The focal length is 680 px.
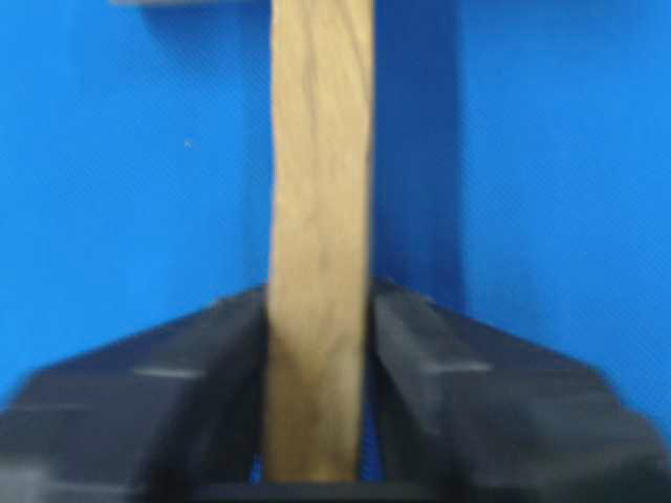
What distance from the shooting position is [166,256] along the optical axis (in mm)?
167

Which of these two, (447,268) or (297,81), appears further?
(447,268)

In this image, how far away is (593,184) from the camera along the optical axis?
0.162m

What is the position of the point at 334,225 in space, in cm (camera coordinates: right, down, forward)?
(0.1, -0.7, 13.1)

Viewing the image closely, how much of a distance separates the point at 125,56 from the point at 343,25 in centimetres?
7.3

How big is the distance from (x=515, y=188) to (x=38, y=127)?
123 millimetres

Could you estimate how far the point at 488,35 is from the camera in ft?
0.568

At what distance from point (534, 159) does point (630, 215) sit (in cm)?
2.6

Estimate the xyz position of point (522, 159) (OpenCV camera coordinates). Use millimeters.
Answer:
(46, -25, 165)

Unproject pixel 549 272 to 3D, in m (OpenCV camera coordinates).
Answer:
(0.051, 0.003, 0.159)

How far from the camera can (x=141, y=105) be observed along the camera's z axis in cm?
17.6

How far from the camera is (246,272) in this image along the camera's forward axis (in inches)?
6.49

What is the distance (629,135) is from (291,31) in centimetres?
8.6

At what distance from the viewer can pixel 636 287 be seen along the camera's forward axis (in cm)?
15.6

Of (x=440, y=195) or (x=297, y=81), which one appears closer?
(x=297, y=81)

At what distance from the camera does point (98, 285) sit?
6.57 inches

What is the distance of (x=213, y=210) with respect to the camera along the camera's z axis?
169 mm

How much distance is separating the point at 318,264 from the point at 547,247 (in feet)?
0.201

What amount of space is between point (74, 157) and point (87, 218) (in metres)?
0.017

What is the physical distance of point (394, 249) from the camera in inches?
6.42

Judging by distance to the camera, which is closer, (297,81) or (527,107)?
(297,81)
